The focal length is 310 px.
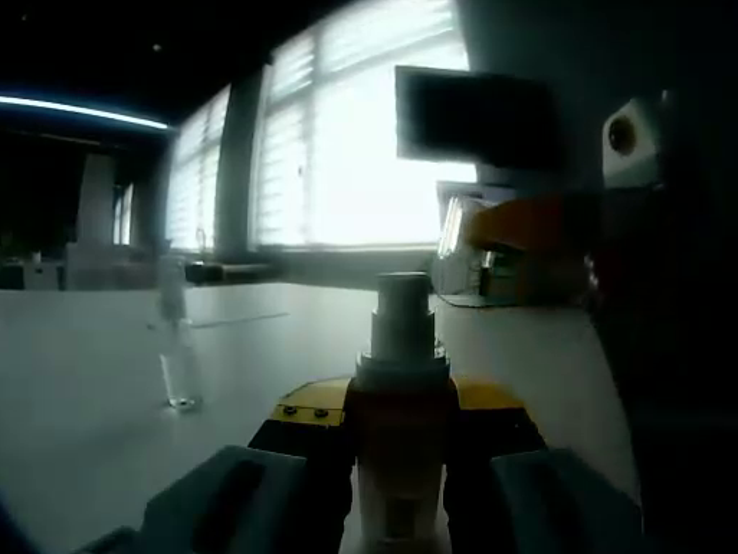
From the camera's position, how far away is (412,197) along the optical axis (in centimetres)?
149.4

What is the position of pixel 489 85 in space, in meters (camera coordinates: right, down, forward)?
(0.435, -0.690, 0.885)

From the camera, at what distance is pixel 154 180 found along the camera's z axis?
3795 millimetres

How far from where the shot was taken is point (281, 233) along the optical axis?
2.06 m

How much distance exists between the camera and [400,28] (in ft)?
4.75

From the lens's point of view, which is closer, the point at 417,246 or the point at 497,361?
the point at 497,361

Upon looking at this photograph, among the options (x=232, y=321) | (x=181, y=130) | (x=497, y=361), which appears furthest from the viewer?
(x=181, y=130)

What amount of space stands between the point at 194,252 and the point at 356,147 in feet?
6.17

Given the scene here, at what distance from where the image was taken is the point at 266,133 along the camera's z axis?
216.0cm

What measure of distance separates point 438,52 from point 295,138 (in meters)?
1.14

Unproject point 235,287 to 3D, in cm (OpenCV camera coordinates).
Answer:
(-52.3, 4.6, 111.4)

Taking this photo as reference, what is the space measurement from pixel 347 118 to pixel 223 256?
1.59 meters

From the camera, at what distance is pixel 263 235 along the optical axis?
216.8 cm

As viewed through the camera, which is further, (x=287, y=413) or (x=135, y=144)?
(x=135, y=144)

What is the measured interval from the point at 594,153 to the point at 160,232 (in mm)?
4722

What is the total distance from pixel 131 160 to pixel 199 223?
8.231ft

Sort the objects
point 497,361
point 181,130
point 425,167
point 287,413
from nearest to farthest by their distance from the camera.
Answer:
point 287,413
point 497,361
point 425,167
point 181,130

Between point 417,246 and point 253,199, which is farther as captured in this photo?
point 253,199

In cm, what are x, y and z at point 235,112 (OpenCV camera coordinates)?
(-132.5, -154.9, 243.8)

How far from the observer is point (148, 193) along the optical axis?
3879 millimetres

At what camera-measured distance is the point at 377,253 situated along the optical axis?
1582 millimetres

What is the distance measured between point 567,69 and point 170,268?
1532 millimetres

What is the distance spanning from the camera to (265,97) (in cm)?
220.2
